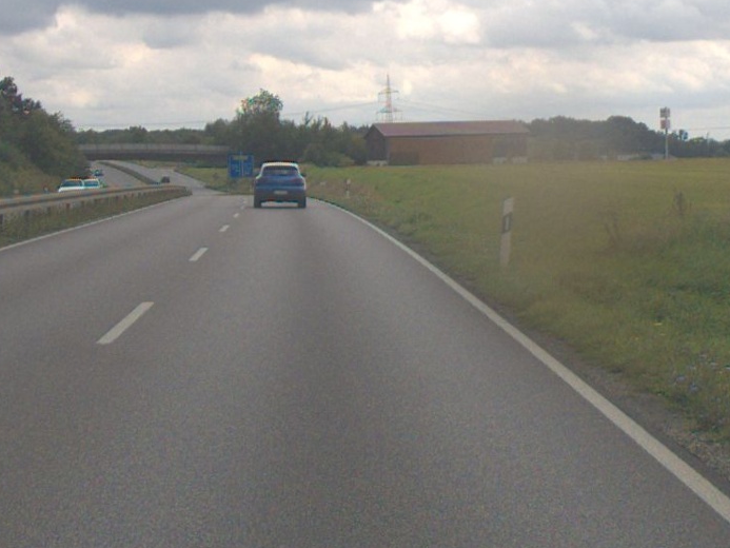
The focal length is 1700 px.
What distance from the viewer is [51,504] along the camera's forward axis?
7.74 m

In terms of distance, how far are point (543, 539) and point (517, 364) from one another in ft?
19.6

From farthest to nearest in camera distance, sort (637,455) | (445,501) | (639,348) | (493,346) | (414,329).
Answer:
1. (414,329)
2. (493,346)
3. (639,348)
4. (637,455)
5. (445,501)

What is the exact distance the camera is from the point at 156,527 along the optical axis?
723cm

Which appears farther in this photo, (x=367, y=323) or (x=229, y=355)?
(x=367, y=323)

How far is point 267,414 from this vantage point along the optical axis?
10.5 m

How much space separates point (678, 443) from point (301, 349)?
4913 millimetres

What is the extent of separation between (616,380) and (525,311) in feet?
16.9

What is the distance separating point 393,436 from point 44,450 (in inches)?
75.0

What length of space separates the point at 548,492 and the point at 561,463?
0.76m

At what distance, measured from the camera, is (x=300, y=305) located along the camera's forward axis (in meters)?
18.2

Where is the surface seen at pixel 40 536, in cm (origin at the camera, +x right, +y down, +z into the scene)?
(-132, 102, 703)

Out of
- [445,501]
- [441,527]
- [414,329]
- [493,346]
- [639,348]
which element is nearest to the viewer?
[441,527]

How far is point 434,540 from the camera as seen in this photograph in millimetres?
6984

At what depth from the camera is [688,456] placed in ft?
29.4

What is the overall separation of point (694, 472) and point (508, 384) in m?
3.51

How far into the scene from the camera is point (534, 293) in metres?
18.4

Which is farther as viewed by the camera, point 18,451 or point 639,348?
point 639,348

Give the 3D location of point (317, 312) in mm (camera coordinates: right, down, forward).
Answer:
(-485, 369, 17299)

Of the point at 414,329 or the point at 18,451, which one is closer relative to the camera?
the point at 18,451

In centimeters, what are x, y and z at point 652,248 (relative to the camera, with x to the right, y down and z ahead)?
(451, -39, 2668)

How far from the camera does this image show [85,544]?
6.89 m

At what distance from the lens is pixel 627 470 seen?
868 centimetres
